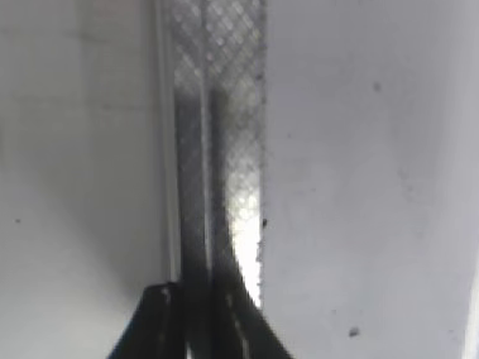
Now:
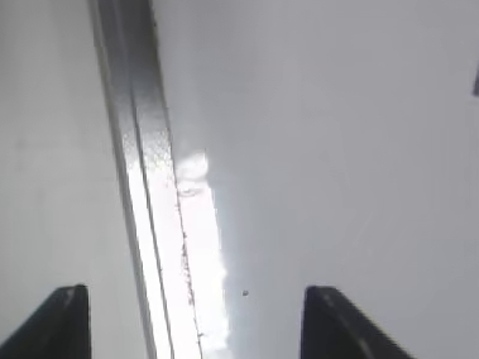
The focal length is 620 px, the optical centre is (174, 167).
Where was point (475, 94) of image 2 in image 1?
out of view
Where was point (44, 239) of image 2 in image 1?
[6, 209]
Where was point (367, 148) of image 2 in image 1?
out of view
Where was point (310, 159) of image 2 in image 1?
out of view
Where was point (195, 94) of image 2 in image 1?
out of view
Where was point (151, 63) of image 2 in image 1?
out of view
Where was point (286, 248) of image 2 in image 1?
[434, 255]
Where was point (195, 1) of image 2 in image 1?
out of view
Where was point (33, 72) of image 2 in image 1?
out of view
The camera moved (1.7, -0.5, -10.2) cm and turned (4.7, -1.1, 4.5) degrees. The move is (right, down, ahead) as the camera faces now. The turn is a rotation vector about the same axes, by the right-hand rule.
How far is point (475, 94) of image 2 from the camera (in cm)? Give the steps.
In image 1: out of view, so can't triangulate
Estimated depth ~ 22.3 cm
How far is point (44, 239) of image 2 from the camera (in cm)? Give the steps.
In image 1: (6, 209)
Lens distortion: small
Corrected for the turn = (6, 209) rotated by (-4.7, 1.1, -4.5) degrees = (23, 273)
Shift in y = 273 - 239 = 34 px
Pixels from centre = 273 - 167 = 106 px
Depth = (focal length * move down - pixels from centre * move ahead) / shift = (620 * (-0.5) - 106 * (-10.2)) / 34 = (-310 - (-1081.2)) / 34 = 771.2 / 34 = 22.7 cm
